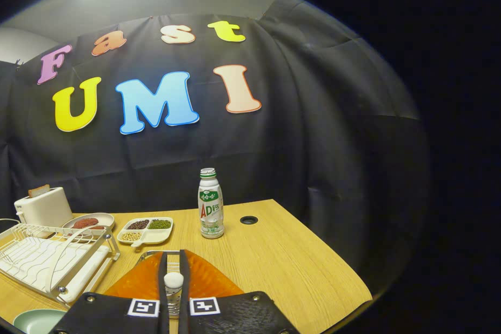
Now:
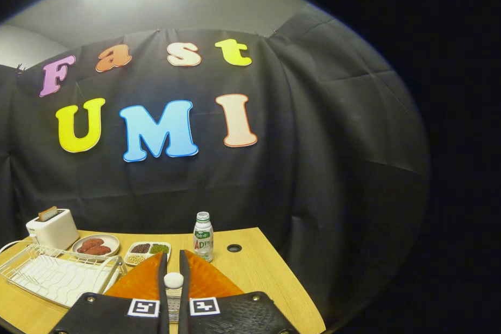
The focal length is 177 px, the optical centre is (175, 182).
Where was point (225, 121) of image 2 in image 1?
[225, 89]
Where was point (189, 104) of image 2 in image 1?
[186, 74]
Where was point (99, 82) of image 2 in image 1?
[95, 64]
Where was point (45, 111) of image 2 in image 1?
[42, 96]
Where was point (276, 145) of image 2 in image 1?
[281, 112]
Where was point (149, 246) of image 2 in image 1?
[148, 222]
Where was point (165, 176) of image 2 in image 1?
[166, 148]
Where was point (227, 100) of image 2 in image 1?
[225, 70]
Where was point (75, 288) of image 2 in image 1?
[60, 270]
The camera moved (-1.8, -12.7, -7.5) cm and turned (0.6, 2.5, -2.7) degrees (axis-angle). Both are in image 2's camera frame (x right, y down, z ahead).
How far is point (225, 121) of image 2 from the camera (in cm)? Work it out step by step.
Same point in image 1: (225, 89)
Lens distortion: too large to triangulate
Depth ≈ 72.4 cm
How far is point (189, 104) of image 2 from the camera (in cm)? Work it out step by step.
Same point in image 1: (186, 74)
Lens distortion: too large to triangulate
Depth ≈ 71.2 cm
